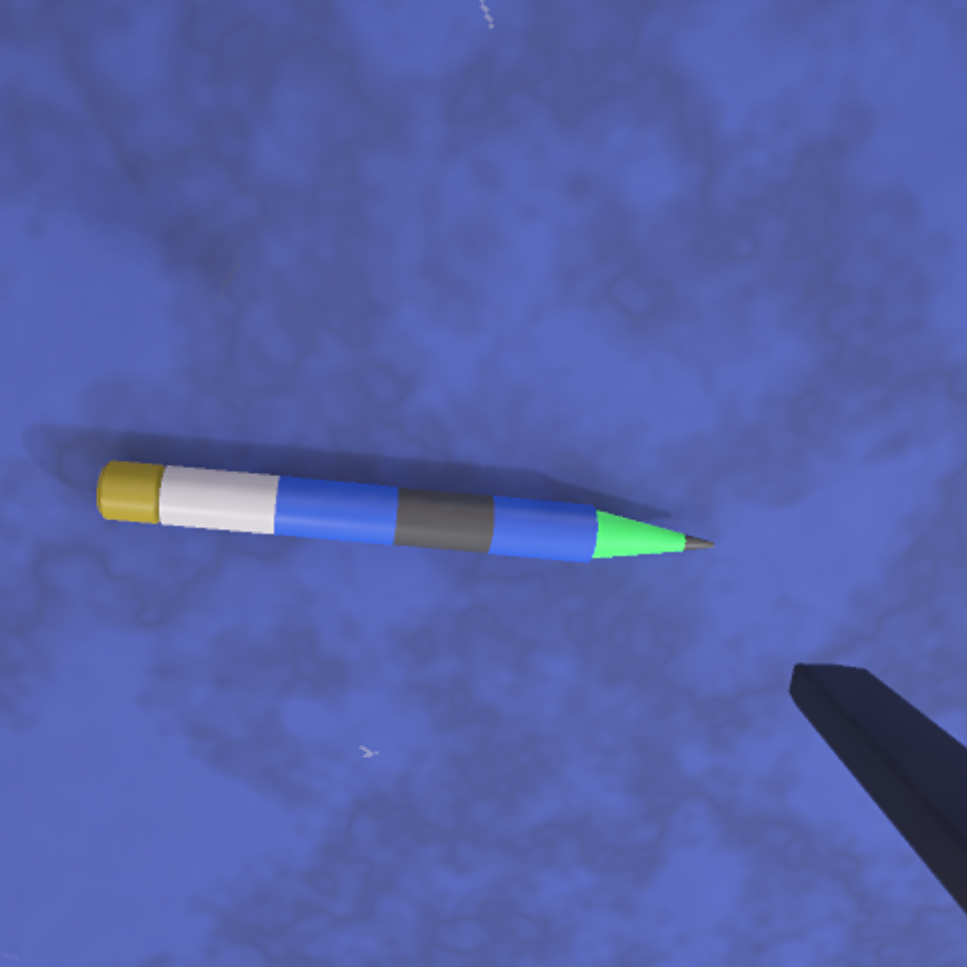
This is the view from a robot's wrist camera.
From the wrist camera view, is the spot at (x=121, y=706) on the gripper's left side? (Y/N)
Y

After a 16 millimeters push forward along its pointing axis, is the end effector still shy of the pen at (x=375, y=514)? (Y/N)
Y

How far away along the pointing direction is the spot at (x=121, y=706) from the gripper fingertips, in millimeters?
Along the gripper's pointing direction, the spot at (x=121, y=706) lies ahead of the fingertips by 51 millimeters.

